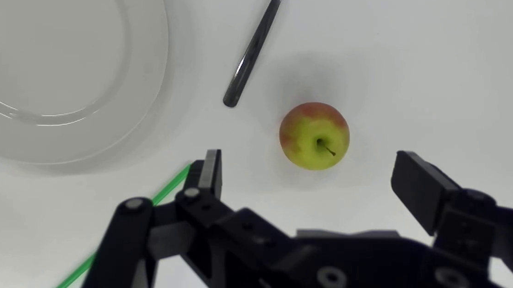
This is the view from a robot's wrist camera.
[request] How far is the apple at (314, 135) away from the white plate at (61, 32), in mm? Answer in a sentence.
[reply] The Euclidean distance from the apple at (314, 135) to the white plate at (61, 32) measures 262 millimeters.
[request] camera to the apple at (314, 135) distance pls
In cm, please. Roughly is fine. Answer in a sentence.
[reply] Measured from the camera, the apple at (314, 135) is 29 centimeters away.
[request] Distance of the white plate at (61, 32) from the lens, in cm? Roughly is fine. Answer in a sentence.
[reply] The white plate at (61, 32) is at a depth of 30 centimeters.
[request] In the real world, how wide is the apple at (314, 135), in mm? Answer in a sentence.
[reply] The true width of the apple at (314, 135) is 65 millimeters.
